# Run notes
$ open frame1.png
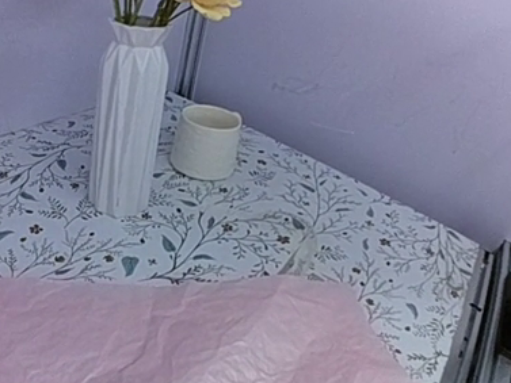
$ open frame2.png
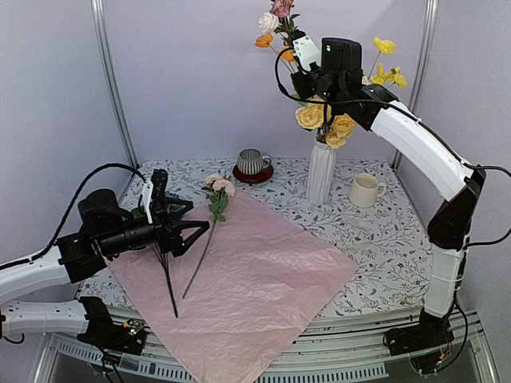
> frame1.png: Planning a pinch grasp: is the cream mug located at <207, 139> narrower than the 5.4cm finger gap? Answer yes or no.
No
